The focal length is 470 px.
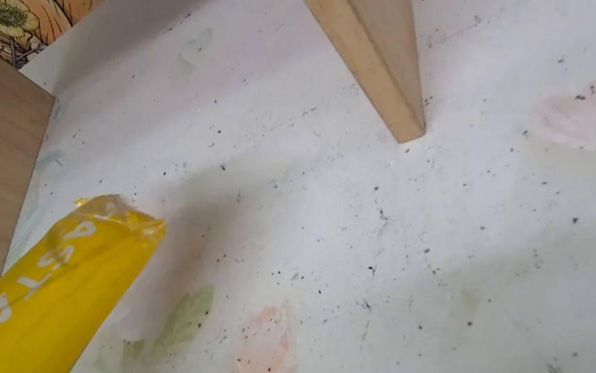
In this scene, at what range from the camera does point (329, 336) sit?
0.212 meters

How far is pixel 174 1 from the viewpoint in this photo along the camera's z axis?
1.509ft

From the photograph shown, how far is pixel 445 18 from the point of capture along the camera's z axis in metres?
0.260

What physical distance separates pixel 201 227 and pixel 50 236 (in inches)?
3.74

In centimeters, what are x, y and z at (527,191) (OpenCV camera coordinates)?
(9.6, 0.3, 19.1)

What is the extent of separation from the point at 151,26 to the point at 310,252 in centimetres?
31.5

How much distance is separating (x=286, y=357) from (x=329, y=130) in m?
0.121

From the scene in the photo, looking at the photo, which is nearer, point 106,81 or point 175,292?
point 175,292

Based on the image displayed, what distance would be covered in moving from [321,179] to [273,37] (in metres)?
0.130

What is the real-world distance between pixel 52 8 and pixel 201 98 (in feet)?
1.165

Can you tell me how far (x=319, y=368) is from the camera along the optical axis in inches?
8.18

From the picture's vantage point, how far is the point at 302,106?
0.294 metres

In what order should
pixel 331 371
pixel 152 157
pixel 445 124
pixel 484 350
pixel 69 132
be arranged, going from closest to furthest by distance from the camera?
pixel 484 350, pixel 331 371, pixel 445 124, pixel 152 157, pixel 69 132

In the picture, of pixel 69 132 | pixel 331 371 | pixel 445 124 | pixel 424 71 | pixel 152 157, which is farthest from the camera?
pixel 69 132

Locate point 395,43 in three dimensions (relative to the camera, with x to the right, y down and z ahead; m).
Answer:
(0.046, -0.060, 0.222)

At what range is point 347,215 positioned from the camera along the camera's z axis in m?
0.238

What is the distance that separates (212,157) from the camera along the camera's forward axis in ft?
1.062

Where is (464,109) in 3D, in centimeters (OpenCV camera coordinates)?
(8.1, -3.3, 22.7)

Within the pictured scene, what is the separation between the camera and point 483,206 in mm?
199

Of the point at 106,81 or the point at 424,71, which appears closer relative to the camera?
the point at 424,71

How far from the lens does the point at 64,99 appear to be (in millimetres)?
509

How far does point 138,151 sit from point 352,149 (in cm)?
19.7

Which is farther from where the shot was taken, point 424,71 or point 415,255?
point 424,71
